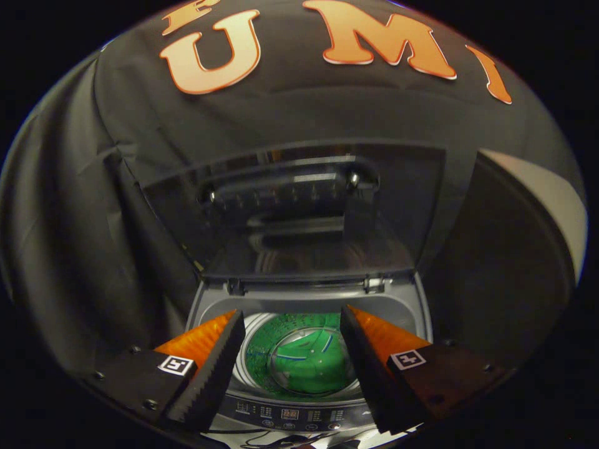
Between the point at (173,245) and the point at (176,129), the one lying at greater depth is the point at (173,245).
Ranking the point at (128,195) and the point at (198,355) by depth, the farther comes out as the point at (128,195).
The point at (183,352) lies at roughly 7.4 cm from the camera.
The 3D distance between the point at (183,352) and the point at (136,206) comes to 66.7 cm.
